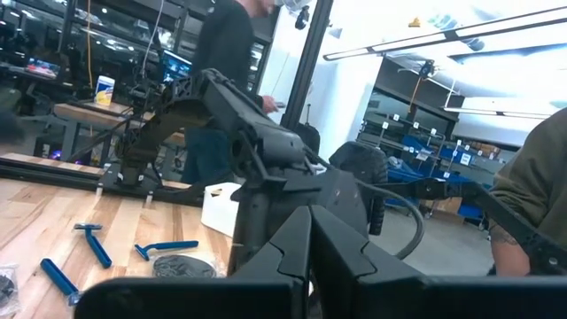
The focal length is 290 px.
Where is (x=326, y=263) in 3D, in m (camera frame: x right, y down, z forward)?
(0.012, 0.028, 0.080)

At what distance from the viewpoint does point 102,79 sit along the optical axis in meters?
2.180

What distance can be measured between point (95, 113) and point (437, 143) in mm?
5026

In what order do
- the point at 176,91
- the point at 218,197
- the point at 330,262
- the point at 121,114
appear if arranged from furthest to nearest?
the point at 121,114 → the point at 218,197 → the point at 176,91 → the point at 330,262

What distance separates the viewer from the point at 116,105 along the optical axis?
2237mm

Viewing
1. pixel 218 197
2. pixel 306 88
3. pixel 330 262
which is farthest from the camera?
pixel 306 88

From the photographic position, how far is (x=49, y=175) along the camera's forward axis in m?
0.639

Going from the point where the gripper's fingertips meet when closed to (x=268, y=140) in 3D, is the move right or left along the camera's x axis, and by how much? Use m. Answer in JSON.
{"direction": "left", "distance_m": 0.027}

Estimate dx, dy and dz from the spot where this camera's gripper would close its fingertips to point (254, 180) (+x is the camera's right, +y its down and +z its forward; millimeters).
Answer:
(-38, -2, 154)

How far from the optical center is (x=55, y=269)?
37.6 cm

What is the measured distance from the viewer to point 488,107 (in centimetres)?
462.3

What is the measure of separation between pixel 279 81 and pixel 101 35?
2.331 metres

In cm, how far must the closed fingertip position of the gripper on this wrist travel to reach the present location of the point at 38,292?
40.5

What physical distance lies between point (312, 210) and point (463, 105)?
5760 mm

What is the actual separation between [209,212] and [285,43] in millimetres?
3992

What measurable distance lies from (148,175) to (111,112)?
1.431 meters

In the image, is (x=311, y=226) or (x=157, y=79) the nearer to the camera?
(x=311, y=226)

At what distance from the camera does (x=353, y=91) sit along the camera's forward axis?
176.27 inches

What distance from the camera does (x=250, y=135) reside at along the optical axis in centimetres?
29.0

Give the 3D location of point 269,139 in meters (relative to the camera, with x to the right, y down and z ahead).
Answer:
(-0.016, -0.023, 0.293)

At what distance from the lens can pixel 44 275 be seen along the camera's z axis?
0.369 metres

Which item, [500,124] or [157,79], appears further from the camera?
[500,124]

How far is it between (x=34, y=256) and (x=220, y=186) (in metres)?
0.371

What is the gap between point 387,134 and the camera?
4.937 metres

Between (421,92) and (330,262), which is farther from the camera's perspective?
(421,92)

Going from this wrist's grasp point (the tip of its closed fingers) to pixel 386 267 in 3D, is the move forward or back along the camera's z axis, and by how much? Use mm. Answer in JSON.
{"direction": "back", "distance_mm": 48}

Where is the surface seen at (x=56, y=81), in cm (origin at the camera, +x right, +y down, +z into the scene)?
(-277.8, -97.2, 344.0)
